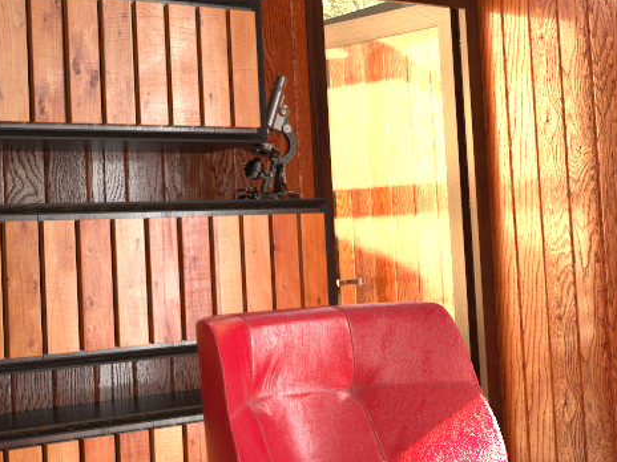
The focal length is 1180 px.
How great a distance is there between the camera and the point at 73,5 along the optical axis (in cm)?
278

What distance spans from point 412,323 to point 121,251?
2.82 feet

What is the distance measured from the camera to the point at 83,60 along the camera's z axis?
279 centimetres

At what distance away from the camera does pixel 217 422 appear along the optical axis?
194 cm

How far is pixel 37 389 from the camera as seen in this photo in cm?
303

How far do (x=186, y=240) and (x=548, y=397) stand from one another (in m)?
1.52

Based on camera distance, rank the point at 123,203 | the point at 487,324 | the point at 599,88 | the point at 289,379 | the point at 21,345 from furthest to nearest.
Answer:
the point at 487,324
the point at 599,88
the point at 123,203
the point at 21,345
the point at 289,379

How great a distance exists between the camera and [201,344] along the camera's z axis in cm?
200

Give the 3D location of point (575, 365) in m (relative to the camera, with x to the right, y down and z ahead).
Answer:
(0.84, 0.42, 3.80)

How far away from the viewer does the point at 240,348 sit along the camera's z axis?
82.3 inches

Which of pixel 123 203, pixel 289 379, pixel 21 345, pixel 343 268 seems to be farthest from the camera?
pixel 343 268

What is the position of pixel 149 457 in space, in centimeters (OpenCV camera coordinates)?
(-38, 55, 286)

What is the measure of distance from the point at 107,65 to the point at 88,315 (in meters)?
0.60

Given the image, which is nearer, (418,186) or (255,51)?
(255,51)

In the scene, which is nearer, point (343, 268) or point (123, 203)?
point (123, 203)

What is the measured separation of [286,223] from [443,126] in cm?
117

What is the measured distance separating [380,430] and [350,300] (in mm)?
2190

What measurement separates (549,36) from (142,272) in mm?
1686

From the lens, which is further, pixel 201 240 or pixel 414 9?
pixel 414 9

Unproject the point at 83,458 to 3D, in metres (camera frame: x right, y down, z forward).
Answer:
(-0.53, 0.53, 2.76)

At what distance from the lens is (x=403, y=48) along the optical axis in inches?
167

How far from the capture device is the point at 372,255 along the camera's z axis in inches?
171

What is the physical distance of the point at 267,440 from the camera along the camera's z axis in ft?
6.94
